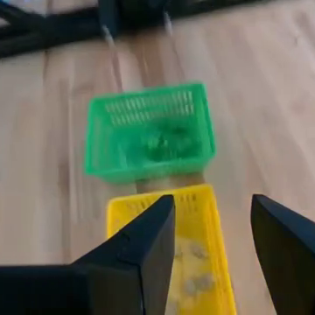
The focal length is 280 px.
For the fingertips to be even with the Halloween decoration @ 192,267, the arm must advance 15.5 centimetres.
